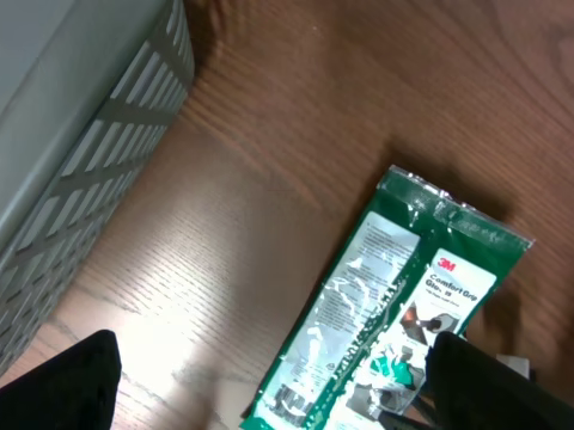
Question: What advance is still needed to bring the fingertips level with the grey basket at (85, 118)?
Answer: ~1.9 inches.

Question: does the gripper's pointing line pass within 2 inches of the grey basket at (85, 118)
Reply YES or NO.
Answer: NO.

